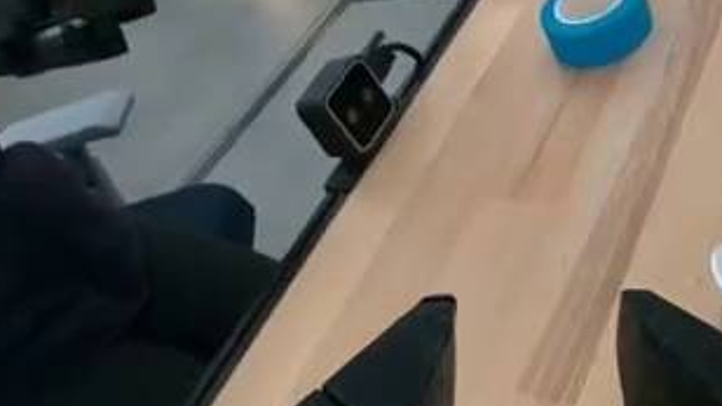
the depth at point (261, 303)? Round it.
Answer: ~44 centimeters
Does the camera see point (366, 294) from a shorter distance than point (106, 332)? Yes or no?
Answer: Yes
When you look at this photo, can you tell me which of the two, point (153, 66) or point (266, 104), is positioned farther away from the camera that took it?
Answer: Point (153, 66)
